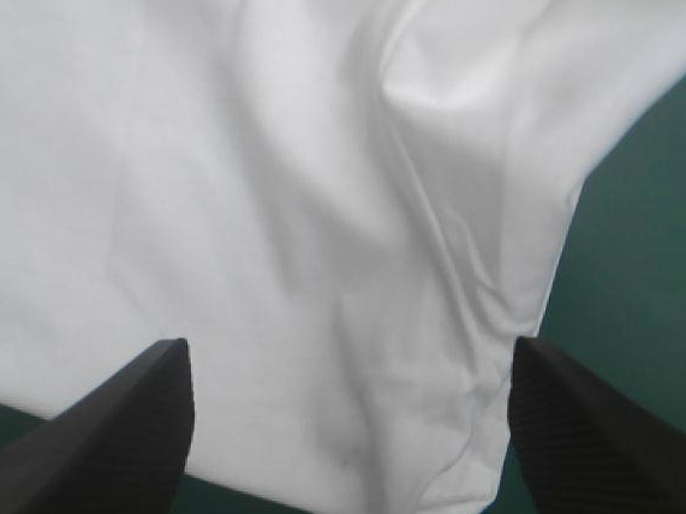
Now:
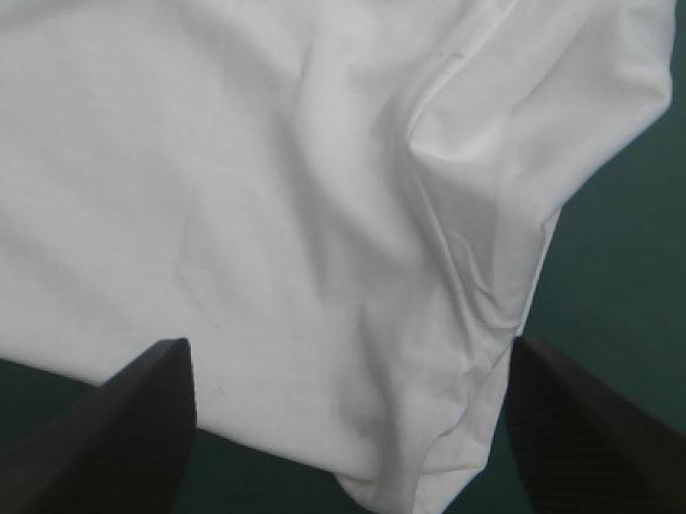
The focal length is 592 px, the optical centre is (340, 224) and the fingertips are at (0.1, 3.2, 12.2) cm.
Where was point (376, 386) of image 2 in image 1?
[358, 406]
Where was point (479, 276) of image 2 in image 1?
[482, 266]
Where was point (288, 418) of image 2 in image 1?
[254, 446]
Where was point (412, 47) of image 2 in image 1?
out of view
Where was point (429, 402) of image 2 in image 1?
[423, 433]
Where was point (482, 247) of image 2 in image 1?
[485, 227]
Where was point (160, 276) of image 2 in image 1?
[88, 273]
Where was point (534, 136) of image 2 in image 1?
[554, 67]
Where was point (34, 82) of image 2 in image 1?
out of view
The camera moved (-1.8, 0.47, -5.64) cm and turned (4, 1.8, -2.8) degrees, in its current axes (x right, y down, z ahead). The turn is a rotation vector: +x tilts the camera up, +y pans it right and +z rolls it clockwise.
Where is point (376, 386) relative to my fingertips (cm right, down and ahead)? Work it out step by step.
In image 1: (358, 406)
Lens distortion: small
Corrected for the turn = (358, 406) rotated by (-4, -1.8, 2.8) degrees = (329, 452)
Shift in y = 452 − 386 = 66 px
Pixels from centre = 452 − 224 = 228 px
Depth = (focal length × move down − pixels from centre × move ahead) ÷ shift = (592 × 0.47 − 228 × (-5.64)) ÷ 66 = (278.24 − (-1285.92)) ÷ 66 = 1564.16 ÷ 66 = 23.7 cm
Right of the camera = (x − centre x) × depth ÷ focal length = (376 − 340) × 23.7 ÷ 592 = 1.4 cm
Down from the camera = (y − centre y) × depth ÷ focal length = (386 − 224) × 23.7 ÷ 592 = 6.5 cm
From the fingertips = (right, down, depth) − fingertips = (1.4, 6.5, 23.7) − (0.1, 3.2, 12.2) = (1.3, 3.3, 11.5) cm
Between the fingers? no
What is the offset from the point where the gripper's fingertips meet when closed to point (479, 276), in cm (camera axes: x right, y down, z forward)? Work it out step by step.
In image 1: (482, 266)
Lens distortion: small
Corrected for the turn = (482, 266) rotated by (-4, -1.8, 2.8) degrees = (460, 314)
Shift in y = 314 − 276 = 38 px
Pixels from centre = 314 − 224 = 90 px
Depth = (focal length × move down − pixels from centre × move ahead) ÷ shift = (592 × 0.47 − 90 × (-5.64)) ÷ 38 = (278.24 − (-507.6)) ÷ 38 = 785.84 ÷ 38 = 20.7 cm
Right of the camera = (x − centre x) × depth ÷ focal length = (479 − 340) × 20.7 ÷ 592 = 4.9 cm
Down from the camera = (y − centre y) × depth ÷ focal length = (276 − 224) × 20.7 ÷ 592 = 1.8 cm
From the fingertips = (right, down, depth) − fingertips = (4.9, 1.8, 20.7) − (0.1, 3.2, 12.2) = (4.8, -1.4, 8.5) cm
Between the fingers? no
